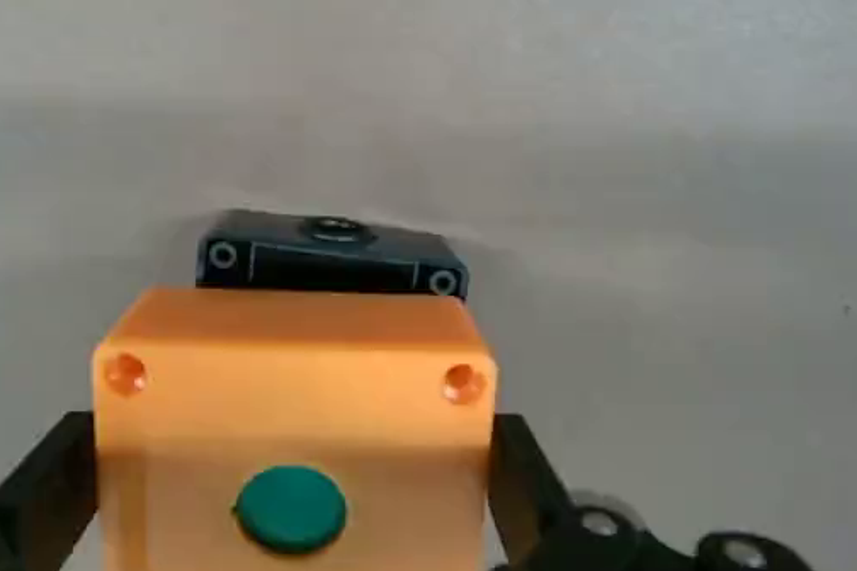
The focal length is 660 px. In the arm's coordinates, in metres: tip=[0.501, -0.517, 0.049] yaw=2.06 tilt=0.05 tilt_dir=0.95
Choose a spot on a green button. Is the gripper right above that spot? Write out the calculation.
Green button: pixel (289, 510)
Going straight down, the gripper lands at: (299, 423)
Gap right in the image ≈ -0.001 m
Gap up in the image ≈ -0.004 m
Image right, in the arm's axes = (cos(yaw), sin(yaw)) = (cos(2.06), sin(2.06)) = (-0.470, 0.883)
Image up, in the arm's axes = (-sin(yaw), cos(yaw)) = (-0.883, -0.470)
Move = gap right * image right + gap up * image up = -0.001 * (-0.470, 0.883) + (-0.004) * (-0.883, -0.470) = (0.004, 0.001) m
New position = tip + move = (0.501, -0.517) + (0.004, 0.001) = (0.505, -0.516) m
Distance to move = sqrt(0.004^2 + 0.001^2) = 0.004 m
Lined up (within 0.02 m)? 0.004 < 0.02, so yes
